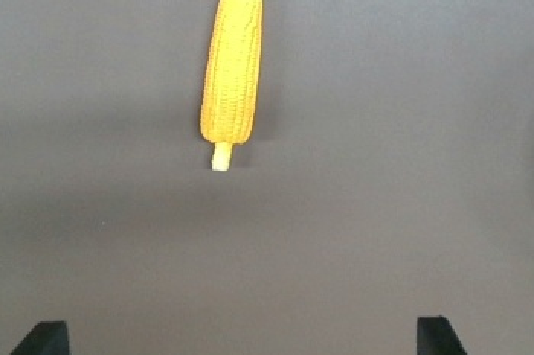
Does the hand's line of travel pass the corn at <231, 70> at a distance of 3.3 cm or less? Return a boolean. false
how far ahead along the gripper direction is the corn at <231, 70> 0.392 m
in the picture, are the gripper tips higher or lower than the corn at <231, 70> lower
